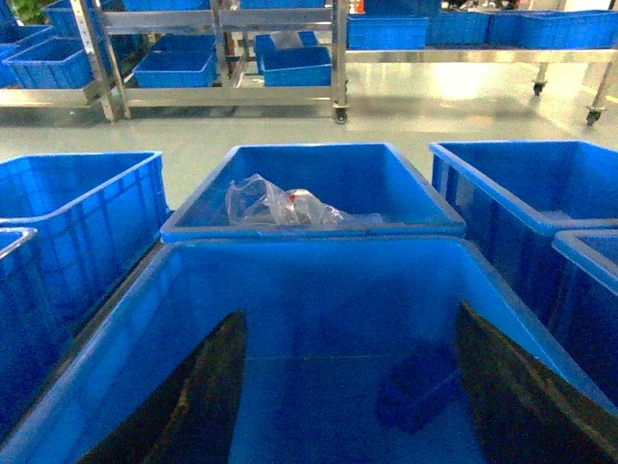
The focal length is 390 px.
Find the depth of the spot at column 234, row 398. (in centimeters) The spot at column 234, row 398 has a depth from the camera of 9 centimetres.
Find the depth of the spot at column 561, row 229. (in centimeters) The spot at column 561, row 229 has a depth from the camera of 43 centimetres.
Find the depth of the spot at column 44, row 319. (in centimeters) The spot at column 44, row 319 has a depth from the camera of 48 centimetres.
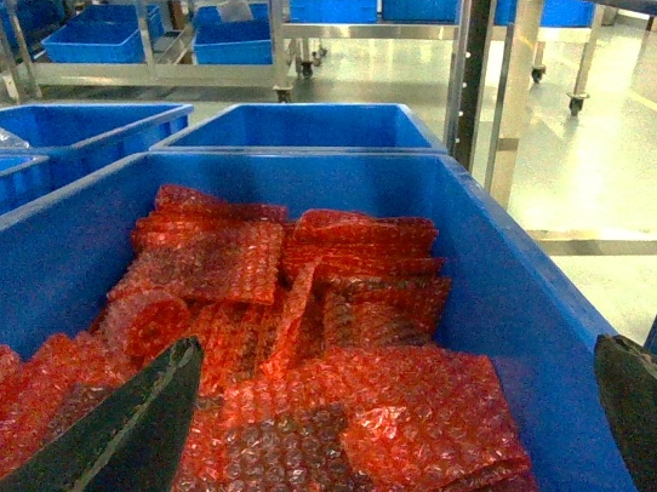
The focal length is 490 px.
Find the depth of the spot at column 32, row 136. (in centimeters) The spot at column 32, row 136 has a depth from the camera of 101 centimetres.
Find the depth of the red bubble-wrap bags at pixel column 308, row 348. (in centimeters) The red bubble-wrap bags at pixel column 308, row 348 has a depth from the camera of 34 centimetres.
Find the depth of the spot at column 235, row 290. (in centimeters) The spot at column 235, row 290 has a depth from the camera of 40 centimetres.
